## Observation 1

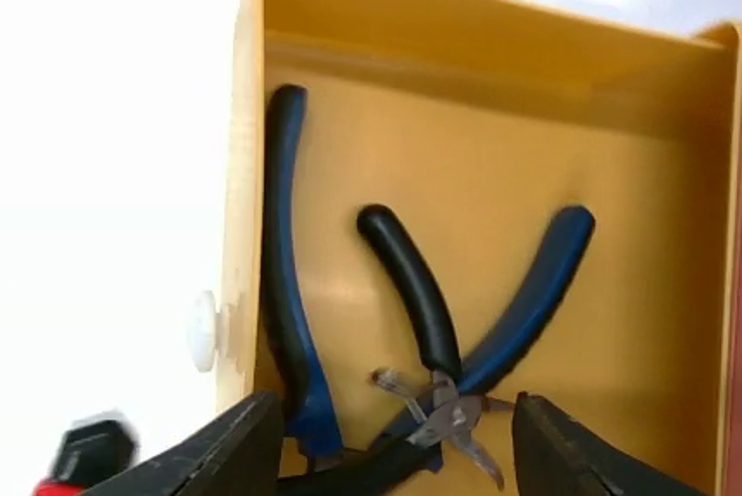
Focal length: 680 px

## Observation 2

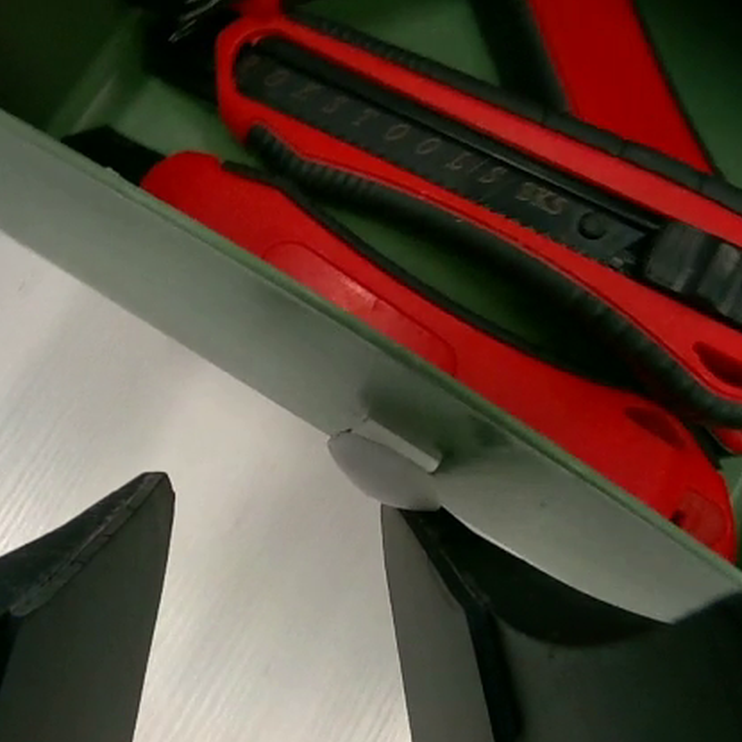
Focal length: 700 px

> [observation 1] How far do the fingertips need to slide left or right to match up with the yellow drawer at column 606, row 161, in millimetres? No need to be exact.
right 78 mm
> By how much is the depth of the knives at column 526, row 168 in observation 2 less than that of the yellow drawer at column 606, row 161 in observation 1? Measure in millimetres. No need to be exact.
122 mm
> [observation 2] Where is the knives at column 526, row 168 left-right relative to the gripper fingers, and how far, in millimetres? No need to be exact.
right 46 mm
